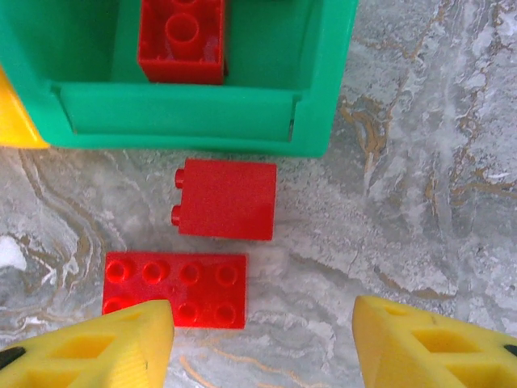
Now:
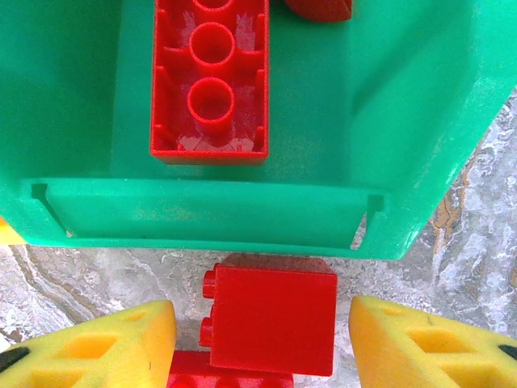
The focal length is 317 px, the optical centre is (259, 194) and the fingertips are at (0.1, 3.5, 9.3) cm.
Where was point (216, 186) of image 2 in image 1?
[186, 90]
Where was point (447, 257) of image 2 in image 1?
[376, 175]
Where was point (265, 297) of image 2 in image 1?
[221, 181]
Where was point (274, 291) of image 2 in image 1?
[228, 176]
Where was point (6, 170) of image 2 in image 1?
[34, 68]
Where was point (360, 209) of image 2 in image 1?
[288, 106]
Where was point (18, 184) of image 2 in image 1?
[41, 82]
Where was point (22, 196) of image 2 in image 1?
[43, 92]
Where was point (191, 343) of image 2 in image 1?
[168, 245]
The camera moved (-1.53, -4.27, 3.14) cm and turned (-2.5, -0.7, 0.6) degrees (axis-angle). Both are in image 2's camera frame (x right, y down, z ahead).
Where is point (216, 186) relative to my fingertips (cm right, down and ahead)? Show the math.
Same point in image 1: (186, 90)
Lens distortion: small
Without the rotation = (186, 90) rotated by (2.5, 0.7, -0.6) degrees = (188, 76)
Parallax in y = 76 - 186 = -110 px
Pixels from centre = 76 - 194 = -118 px
Depth = (focal length · move down - pixels from centre · move ahead) / parallax = (317 · (-4.27) - (-118) · 3.14) / (-110) = (-1353.59 - (-370.52)) / (-110) = -983.07 / (-110) = 8.9 cm
Right of the camera = (x - centre x) · depth / focal length = (216 - 259) · 8.9 / 317 = -1.2 cm
Down from the camera = (y - centre y) · depth / focal length = (186 - 194) · 8.9 / 317 = -0.2 cm
From the fingertips = (right, down, depth) - fingertips = (-1.2, -0.2, 8.9) - (0.1, 3.5, 9.3) = (-1.3, -3.7, -0.4) cm
Would the fingertips close on that exact spot? no
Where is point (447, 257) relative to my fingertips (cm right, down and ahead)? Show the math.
Same point in image 1: (376, 175)
Lens distortion: small
Without the rotation = (376, 175) rotated by (2.5, 0.7, -0.6) degrees = (381, 160)
Parallax in y = 160 - 257 = -97 px
Pixels from centre = 160 - 194 = -34 px
Depth = (focal length · move down - pixels from centre · move ahead) / parallax = (317 · (-4.27) - (-34) · 3.14) / (-97) = (-1353.59 - (-106.76)) / (-97) = -1246.83 / (-97) = 12.9 cm
Right of the camera = (x - centre x) · depth / focal length = (447 - 259) · 12.9 / 317 = 7.7 cm
Down from the camera = (y - centre y) · depth / focal length = (257 - 194) · 12.9 / 317 = 2.6 cm
From the fingertips = (right, down, depth) - fingertips = (7.7, 2.6, 12.9) - (0.1, 3.5, 9.3) = (7.6, -0.9, 3.6) cm
Would the fingertips close on that exact spot? no
